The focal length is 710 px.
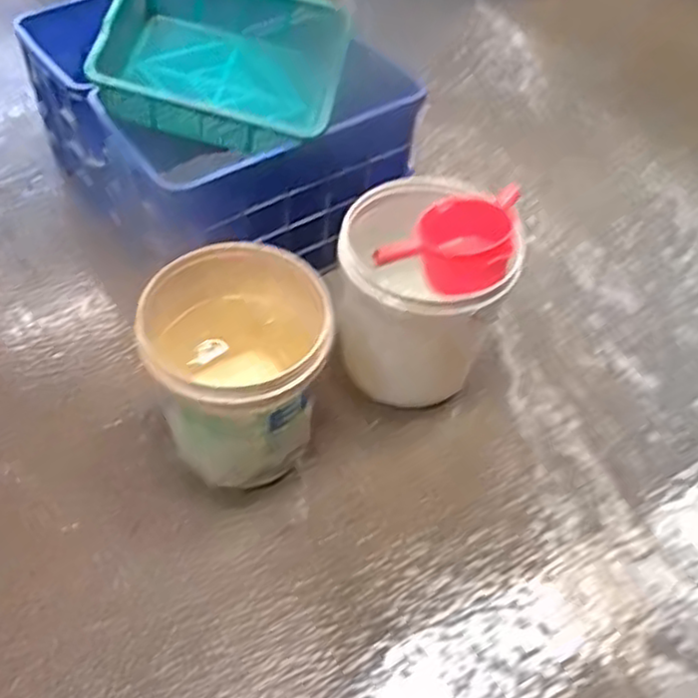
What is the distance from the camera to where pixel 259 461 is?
48.25 inches

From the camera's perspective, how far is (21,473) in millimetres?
1267

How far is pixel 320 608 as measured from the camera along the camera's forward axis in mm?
1186

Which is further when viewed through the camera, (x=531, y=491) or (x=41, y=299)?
(x=41, y=299)

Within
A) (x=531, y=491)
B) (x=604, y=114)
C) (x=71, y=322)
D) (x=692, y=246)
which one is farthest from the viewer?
(x=604, y=114)

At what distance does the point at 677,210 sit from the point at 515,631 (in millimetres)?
1195

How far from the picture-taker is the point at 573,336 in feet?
5.304

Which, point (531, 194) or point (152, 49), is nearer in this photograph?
point (152, 49)

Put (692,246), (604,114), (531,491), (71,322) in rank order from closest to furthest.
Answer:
1. (531,491)
2. (71,322)
3. (692,246)
4. (604,114)

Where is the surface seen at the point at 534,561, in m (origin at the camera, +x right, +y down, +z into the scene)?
(0.303, 0.359, 1.259)

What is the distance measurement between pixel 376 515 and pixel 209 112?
2.715 feet

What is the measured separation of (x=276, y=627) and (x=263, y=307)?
0.552m

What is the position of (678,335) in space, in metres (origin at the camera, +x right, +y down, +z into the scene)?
(0.682, -0.028, 1.644)

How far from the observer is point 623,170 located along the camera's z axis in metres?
2.038

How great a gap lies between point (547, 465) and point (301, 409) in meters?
0.503

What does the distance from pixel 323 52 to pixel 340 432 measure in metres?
0.831

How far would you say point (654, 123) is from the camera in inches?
89.00

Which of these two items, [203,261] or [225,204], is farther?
[225,204]

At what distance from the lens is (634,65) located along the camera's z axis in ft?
8.189

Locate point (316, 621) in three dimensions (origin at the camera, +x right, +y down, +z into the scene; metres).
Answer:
(-0.058, 0.449, 1.171)

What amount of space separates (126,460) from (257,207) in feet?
1.840

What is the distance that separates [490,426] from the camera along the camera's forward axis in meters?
1.455

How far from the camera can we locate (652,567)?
1.298 m
